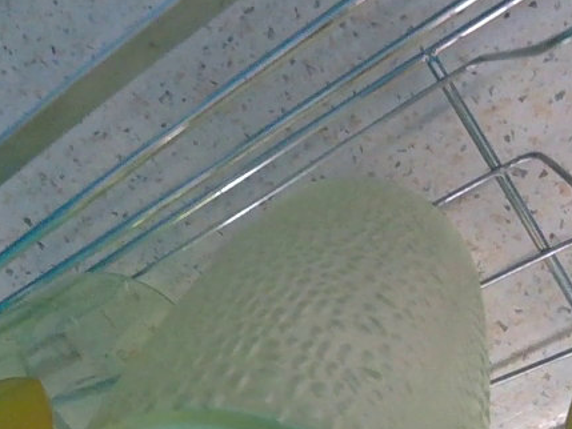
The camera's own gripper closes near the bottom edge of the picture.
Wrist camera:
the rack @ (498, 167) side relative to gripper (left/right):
Right.
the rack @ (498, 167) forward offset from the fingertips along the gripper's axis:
103 mm.
